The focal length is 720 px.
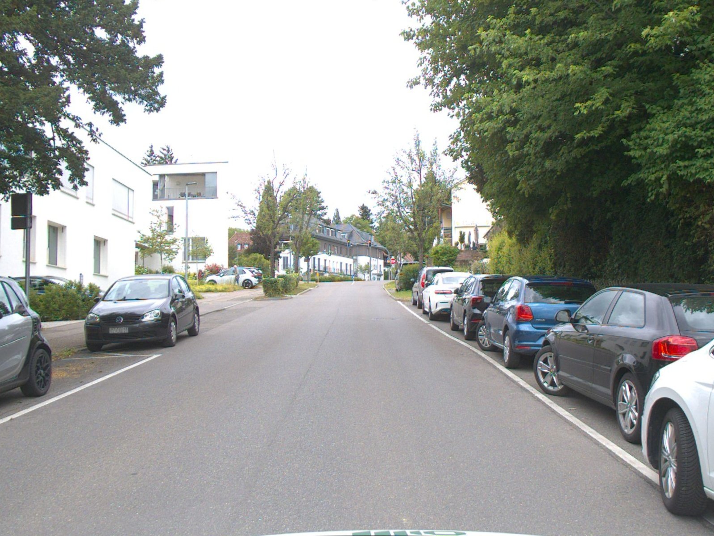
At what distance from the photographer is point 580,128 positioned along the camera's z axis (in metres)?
14.0

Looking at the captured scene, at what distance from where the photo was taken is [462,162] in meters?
20.7

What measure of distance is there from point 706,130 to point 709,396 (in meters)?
7.91

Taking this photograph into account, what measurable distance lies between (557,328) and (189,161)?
6541 centimetres

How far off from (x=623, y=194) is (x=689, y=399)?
40.6 feet

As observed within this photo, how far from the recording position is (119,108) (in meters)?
14.6

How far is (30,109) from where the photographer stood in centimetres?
1087

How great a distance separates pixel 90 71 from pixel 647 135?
977 centimetres

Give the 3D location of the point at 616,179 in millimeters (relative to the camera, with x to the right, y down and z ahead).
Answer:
(5468, -1781, 15091)

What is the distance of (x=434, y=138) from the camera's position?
1541 inches

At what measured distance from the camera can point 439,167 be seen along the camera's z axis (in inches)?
1507

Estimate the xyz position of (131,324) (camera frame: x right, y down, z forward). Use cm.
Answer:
(-444, 106, 1431)

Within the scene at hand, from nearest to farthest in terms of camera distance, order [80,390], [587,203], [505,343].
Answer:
1. [80,390]
2. [505,343]
3. [587,203]

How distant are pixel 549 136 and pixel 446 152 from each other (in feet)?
18.6

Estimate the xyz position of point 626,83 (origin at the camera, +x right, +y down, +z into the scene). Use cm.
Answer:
(477, -311, 1266)

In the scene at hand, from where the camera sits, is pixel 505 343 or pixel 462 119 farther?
pixel 462 119

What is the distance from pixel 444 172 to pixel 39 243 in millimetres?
19883

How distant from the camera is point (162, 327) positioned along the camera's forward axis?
1450 centimetres

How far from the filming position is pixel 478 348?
45.9 ft

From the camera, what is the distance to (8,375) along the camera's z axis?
28.1 ft

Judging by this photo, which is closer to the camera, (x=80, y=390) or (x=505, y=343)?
(x=80, y=390)

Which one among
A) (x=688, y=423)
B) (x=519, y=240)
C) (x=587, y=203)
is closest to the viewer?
(x=688, y=423)

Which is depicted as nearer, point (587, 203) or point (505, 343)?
point (505, 343)
